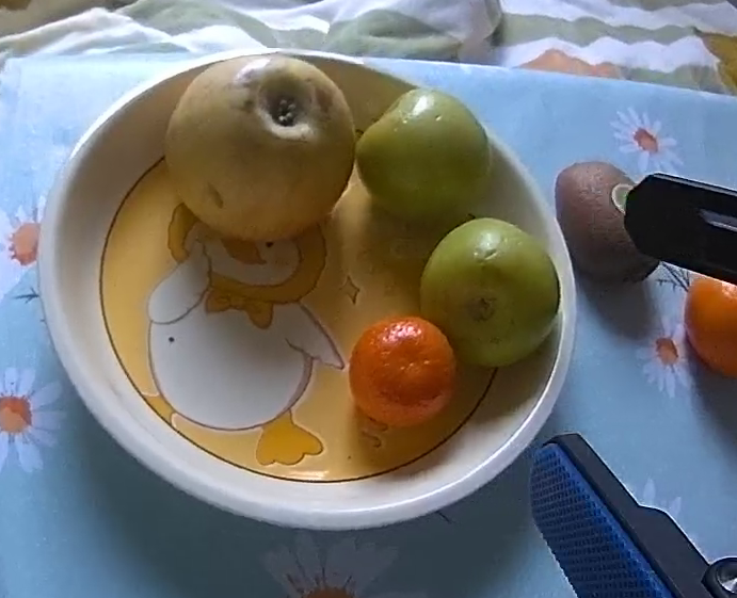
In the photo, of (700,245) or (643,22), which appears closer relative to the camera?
(700,245)

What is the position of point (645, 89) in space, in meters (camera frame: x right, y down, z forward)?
(0.190, -0.134, 0.397)

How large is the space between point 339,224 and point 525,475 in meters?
0.127

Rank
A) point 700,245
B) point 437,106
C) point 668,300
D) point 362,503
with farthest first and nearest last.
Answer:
point 668,300 → point 437,106 → point 362,503 → point 700,245

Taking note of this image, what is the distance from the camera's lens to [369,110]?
0.286 meters

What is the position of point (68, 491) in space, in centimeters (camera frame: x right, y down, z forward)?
(-9.8, 6.7, 19.8)

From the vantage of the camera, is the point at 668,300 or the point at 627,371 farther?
the point at 668,300

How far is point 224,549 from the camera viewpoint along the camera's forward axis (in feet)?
0.674

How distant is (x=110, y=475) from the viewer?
205 millimetres

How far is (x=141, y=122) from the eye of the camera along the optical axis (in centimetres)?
24.3

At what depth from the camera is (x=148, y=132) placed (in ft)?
0.815

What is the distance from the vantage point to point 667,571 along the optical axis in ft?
0.244

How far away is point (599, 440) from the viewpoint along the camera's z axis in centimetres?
26.3

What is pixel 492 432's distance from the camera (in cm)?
22.4

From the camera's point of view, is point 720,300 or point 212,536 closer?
point 212,536

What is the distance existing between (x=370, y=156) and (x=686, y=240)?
0.144m

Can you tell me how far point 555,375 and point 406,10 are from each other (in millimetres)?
428

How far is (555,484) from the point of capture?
102 millimetres

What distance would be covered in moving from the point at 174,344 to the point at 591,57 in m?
0.611

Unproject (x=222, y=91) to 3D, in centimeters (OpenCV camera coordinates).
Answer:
(-4.9, -7.1, 21.2)

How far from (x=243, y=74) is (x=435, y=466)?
5.88 inches

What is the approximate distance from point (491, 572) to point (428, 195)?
14.4 cm

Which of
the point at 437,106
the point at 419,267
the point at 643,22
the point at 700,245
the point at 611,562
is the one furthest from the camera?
the point at 643,22
